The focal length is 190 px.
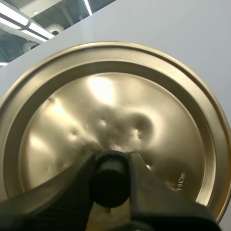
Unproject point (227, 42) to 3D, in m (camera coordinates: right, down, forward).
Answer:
(0.234, -0.154, 0.370)

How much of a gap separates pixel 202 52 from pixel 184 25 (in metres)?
0.069

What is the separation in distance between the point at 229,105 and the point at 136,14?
27.6 centimetres

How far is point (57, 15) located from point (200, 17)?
4.307 ft

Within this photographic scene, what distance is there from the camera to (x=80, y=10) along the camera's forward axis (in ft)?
4.511

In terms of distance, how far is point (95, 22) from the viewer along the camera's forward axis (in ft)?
1.326

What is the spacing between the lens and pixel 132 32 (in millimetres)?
394

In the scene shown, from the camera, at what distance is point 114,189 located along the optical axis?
0.337 feet

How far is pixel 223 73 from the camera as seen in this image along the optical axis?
370 millimetres

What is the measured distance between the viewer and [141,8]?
397 mm

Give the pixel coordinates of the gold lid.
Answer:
(109, 125)

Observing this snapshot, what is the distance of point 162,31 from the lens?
1.270ft

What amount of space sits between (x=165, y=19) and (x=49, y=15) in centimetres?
128.9

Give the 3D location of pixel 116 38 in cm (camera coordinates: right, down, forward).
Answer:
(0.2, -16.3, 39.8)

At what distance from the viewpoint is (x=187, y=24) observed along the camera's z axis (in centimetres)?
38.2
